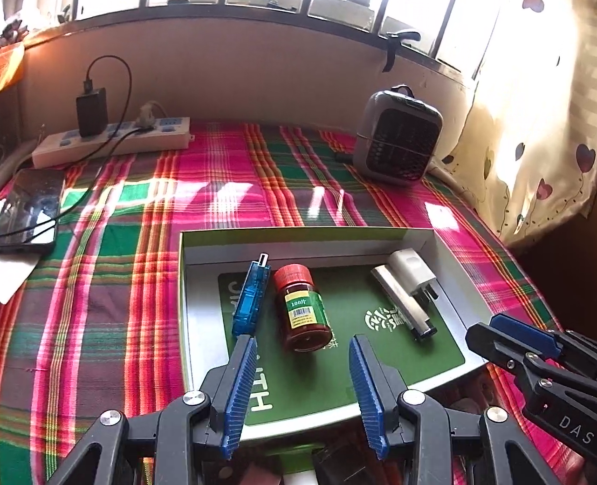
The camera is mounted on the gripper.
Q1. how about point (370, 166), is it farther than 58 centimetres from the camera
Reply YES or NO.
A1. NO

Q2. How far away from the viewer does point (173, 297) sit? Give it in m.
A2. about 0.195 metres

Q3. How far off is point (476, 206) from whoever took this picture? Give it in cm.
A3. about 51.3 centimetres

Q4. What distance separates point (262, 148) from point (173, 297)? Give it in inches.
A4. about 11.4 inches

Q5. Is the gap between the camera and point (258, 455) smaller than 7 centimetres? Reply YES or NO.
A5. NO

